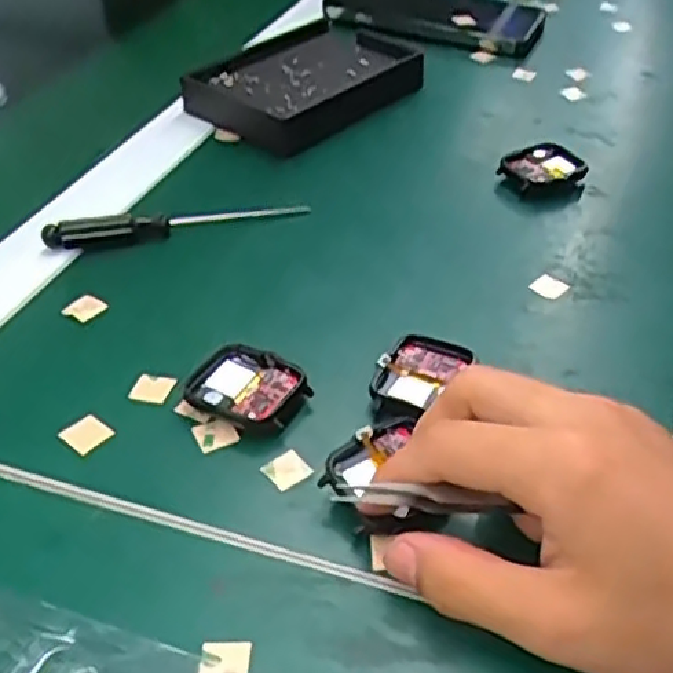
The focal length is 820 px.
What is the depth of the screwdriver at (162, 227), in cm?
42.2
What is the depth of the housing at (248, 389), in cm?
33.8
